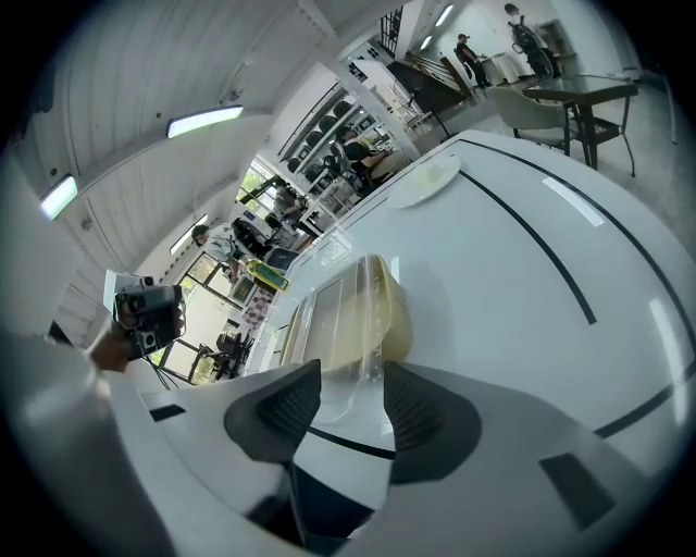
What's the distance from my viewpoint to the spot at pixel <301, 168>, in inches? 116.1 inches
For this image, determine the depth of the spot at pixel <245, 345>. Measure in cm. 343.4 centimeters
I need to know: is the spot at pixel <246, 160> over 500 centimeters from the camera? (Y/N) N
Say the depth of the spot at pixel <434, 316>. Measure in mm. 144 millimeters
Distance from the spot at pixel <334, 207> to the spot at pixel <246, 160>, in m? 2.756 meters
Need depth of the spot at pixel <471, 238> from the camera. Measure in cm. 15.4 centimeters
